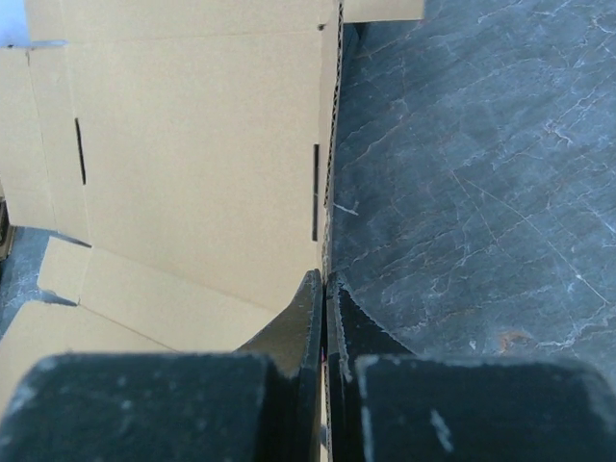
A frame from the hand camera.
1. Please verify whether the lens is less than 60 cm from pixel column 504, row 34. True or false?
true
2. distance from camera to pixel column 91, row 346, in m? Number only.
0.367
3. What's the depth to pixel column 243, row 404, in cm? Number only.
3.2
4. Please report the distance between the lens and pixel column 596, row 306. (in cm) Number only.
22.4
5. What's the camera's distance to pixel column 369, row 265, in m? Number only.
0.295
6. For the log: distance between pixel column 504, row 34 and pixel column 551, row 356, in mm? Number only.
238
